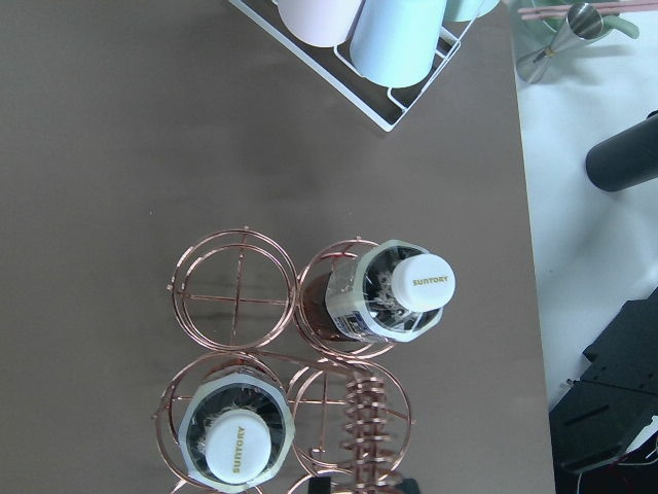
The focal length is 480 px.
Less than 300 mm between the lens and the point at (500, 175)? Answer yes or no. no
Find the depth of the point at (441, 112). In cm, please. 52 cm
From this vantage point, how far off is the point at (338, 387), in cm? 47 cm
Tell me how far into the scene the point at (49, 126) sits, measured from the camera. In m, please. 0.46 m
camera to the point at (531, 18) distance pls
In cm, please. 60 cm
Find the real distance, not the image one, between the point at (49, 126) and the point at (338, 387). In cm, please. 38 cm
